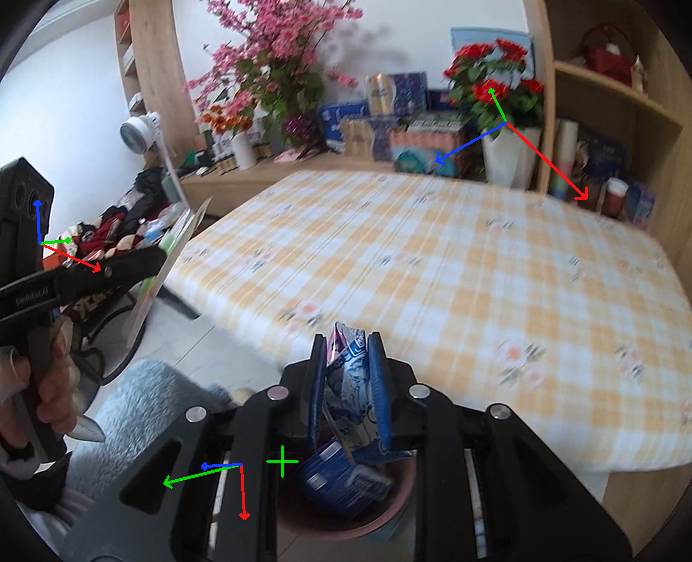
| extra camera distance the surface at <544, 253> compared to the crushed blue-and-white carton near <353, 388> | 254 millimeters |
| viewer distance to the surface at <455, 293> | 339 millimeters |
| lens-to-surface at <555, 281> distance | 315 millimeters |
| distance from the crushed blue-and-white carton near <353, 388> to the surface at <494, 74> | 715 millimeters |
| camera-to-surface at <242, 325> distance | 369 millimeters |
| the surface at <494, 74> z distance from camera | 424 millimeters |
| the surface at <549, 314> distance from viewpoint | 276 millimeters |
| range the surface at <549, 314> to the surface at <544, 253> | 144 millimeters |
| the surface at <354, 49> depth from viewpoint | 809 millimeters |
